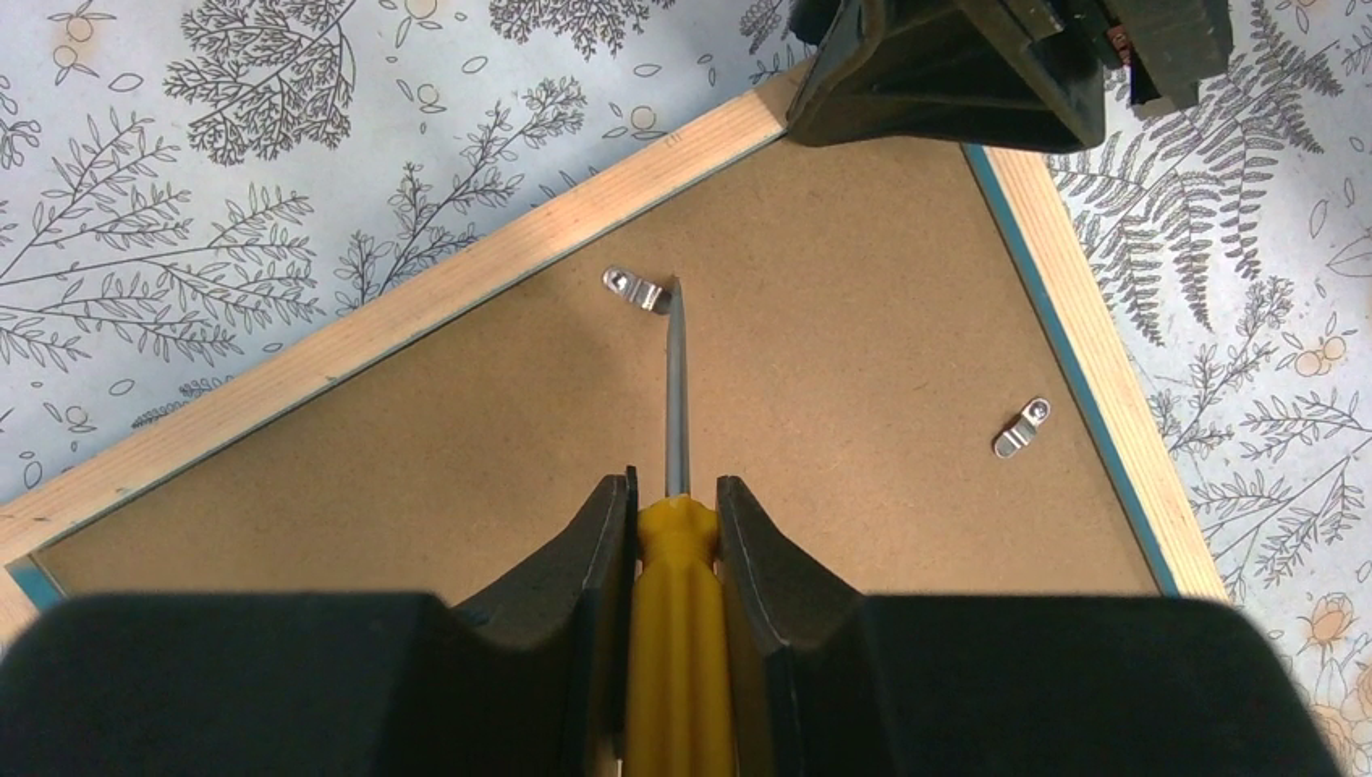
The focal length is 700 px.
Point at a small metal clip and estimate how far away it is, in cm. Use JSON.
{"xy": [1016, 436], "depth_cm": 22.4}
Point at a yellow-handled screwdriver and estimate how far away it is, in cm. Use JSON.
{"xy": [678, 721], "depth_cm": 8.5}
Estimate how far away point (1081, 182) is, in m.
0.23
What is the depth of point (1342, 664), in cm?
26.1
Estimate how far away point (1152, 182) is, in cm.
22.8
